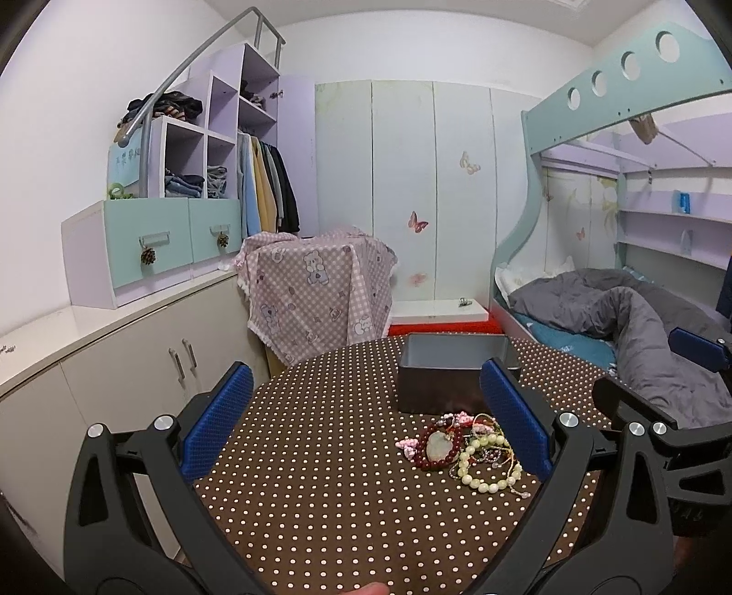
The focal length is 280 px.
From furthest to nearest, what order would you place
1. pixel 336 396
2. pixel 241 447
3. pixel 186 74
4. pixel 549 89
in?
pixel 549 89 → pixel 186 74 → pixel 336 396 → pixel 241 447

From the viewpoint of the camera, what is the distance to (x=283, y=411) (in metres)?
0.317

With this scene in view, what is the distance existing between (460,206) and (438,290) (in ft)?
1.774

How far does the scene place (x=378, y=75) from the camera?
1.456 meters

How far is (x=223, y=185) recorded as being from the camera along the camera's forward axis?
111.8 centimetres

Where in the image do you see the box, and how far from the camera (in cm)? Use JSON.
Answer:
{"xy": [448, 376], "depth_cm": 28.4}

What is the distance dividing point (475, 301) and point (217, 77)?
5.983ft

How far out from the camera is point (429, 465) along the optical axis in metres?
0.219

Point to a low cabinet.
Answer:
(114,348)

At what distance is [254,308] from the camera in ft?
3.448

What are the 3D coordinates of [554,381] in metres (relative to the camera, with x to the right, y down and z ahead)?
(0.268, 0.140, 0.326)

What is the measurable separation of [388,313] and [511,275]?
789 millimetres

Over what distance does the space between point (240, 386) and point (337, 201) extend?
166.9cm

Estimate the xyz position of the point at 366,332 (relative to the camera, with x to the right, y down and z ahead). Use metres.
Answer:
(-0.006, 0.175, 0.997)

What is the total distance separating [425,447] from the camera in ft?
0.825

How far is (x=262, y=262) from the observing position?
41.68 inches

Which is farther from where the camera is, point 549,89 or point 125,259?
point 549,89

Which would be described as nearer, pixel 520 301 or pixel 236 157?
pixel 236 157

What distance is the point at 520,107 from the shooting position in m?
1.400
